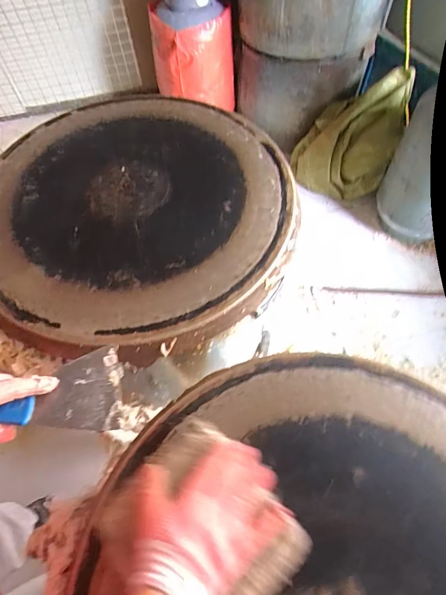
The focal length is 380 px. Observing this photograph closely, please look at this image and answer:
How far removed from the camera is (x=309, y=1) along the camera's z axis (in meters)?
1.043

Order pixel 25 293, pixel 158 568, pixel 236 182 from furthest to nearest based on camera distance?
pixel 236 182
pixel 25 293
pixel 158 568

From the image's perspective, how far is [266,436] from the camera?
471mm

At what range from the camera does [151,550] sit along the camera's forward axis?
1.178 feet

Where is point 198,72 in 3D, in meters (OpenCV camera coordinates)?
(-0.084, -0.767, 1.285)

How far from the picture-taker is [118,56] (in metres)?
1.531

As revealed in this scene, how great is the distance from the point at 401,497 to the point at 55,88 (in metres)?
1.883

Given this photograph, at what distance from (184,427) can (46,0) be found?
1615mm

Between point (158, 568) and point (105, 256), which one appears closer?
point (158, 568)

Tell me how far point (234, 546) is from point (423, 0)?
5.086 feet

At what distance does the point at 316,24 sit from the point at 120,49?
0.830m

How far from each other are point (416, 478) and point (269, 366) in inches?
8.39

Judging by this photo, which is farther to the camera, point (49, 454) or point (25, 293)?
point (49, 454)

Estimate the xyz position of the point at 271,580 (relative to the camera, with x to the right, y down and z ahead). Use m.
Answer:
(0.048, 0.283, 0.378)

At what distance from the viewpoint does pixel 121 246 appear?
61.6 centimetres

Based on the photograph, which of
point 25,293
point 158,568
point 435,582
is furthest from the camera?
point 25,293

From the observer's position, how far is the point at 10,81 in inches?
61.36

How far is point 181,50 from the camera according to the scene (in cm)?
123.4

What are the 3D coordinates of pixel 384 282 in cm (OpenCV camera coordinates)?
(54.8, -5.0, 127.8)

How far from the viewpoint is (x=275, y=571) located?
14.94 inches

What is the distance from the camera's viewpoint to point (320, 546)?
0.408 metres

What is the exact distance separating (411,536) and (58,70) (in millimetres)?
1900

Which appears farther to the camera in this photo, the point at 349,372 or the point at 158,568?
the point at 349,372
